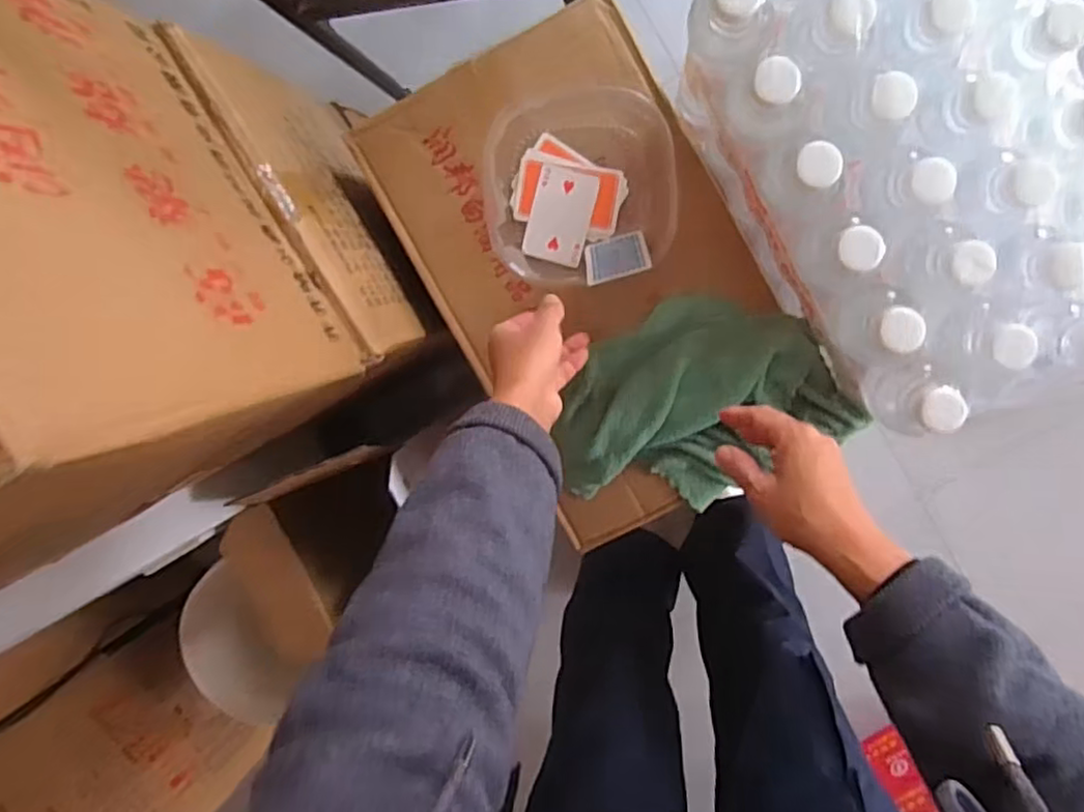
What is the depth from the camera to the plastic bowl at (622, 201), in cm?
61.7
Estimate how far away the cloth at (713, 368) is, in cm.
64.2
